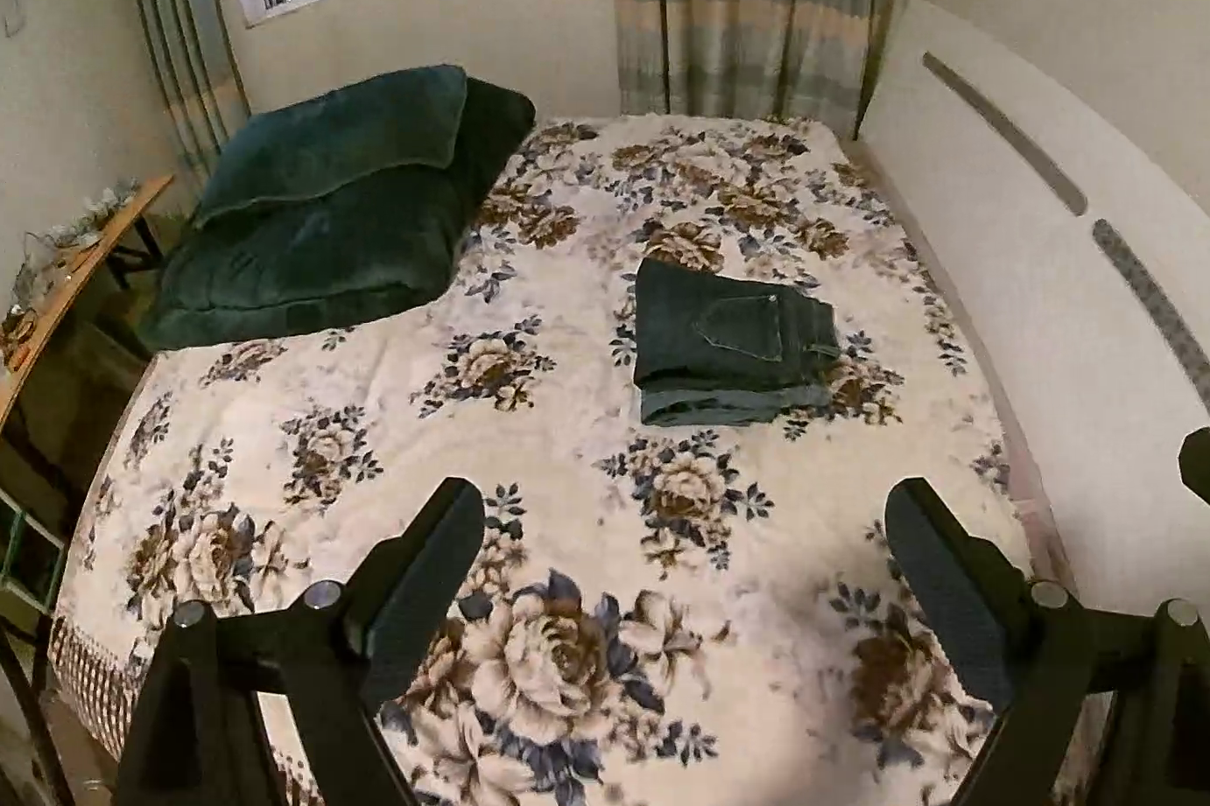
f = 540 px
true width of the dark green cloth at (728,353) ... 28.8 centimeters
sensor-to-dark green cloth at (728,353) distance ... 72.3 centimeters
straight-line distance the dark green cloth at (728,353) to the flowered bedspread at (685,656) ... 39.7 centimeters
